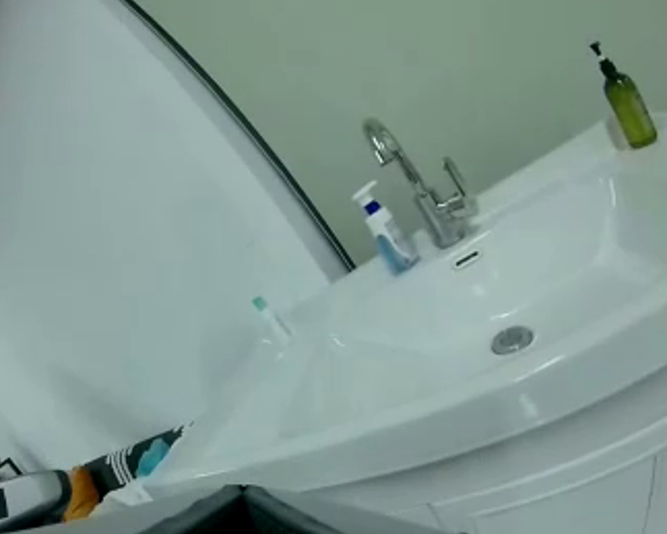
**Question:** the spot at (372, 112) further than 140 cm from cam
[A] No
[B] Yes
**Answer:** [A]

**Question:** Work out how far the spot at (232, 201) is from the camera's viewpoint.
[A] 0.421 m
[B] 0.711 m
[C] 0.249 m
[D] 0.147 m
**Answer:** [B]

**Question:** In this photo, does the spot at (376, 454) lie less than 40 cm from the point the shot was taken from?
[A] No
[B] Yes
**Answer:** [B]

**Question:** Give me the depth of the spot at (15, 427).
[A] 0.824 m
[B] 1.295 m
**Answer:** [B]

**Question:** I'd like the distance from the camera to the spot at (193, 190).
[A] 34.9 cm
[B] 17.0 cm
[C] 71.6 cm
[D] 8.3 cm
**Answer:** [C]

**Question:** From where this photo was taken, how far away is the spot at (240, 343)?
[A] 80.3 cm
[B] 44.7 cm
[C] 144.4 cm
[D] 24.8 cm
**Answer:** [A]

